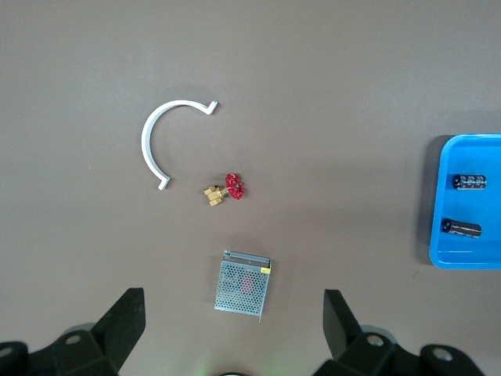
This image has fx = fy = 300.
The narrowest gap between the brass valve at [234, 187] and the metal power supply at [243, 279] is 10.3 cm.
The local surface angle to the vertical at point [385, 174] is 90 deg.
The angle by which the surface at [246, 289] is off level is 2 deg.
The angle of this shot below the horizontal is 79 deg.
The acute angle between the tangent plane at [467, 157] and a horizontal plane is 1 deg.
